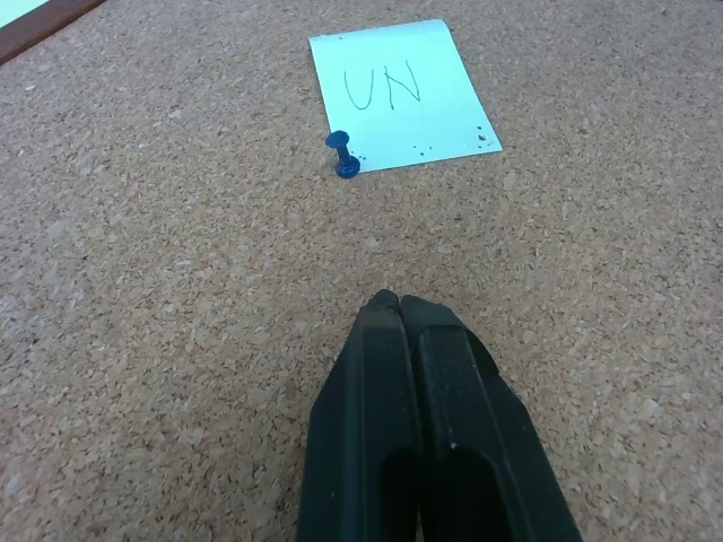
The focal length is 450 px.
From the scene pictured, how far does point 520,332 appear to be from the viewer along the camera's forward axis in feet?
0.344

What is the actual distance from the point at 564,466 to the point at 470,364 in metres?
0.040

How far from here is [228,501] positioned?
8.6cm

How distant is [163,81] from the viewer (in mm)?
159

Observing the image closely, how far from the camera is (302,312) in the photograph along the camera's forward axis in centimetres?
10.8

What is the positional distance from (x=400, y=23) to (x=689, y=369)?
6.25 inches

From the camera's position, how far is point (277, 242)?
0.392ft

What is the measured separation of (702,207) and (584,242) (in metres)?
0.039

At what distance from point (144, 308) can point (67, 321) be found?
1.9 centimetres

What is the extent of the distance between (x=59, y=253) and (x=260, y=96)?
0.080 metres

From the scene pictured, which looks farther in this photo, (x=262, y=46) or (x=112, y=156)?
(x=262, y=46)

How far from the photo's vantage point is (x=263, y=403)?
96 mm

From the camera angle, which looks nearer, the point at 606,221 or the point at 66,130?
the point at 606,221

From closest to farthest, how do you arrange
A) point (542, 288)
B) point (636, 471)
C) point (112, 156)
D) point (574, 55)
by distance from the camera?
point (636, 471) → point (542, 288) → point (112, 156) → point (574, 55)

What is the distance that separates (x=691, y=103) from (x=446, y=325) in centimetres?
13.7

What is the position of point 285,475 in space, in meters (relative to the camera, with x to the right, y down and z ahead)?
(-0.015, 0.041, 0.088)

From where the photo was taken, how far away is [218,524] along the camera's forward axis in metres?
0.084

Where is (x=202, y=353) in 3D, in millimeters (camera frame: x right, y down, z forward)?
(-37, 19, 102)

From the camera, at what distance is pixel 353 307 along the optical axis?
109 mm

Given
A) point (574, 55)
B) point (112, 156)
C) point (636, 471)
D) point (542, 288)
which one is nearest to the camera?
point (636, 471)

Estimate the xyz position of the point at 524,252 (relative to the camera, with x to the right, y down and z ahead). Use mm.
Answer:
(43, -5, 117)

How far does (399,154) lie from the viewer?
137 mm

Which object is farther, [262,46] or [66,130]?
[262,46]
